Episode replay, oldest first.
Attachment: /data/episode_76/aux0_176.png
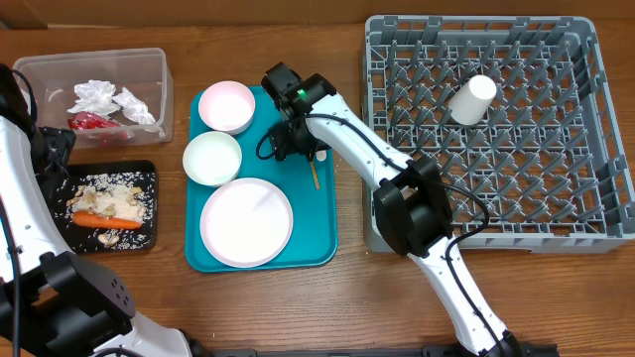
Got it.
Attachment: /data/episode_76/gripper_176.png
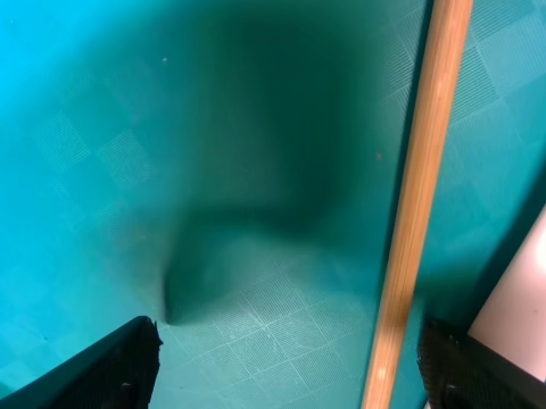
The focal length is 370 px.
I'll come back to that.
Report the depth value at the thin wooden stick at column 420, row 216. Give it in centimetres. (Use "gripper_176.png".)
about 8.3 cm
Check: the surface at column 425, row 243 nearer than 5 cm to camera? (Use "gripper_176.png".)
no
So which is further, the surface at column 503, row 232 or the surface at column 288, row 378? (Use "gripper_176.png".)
the surface at column 288, row 378
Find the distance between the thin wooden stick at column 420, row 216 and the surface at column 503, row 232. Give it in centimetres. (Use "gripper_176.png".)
about 2.2 cm
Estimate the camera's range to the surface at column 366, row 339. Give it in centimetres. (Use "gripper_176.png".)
about 9.9 cm
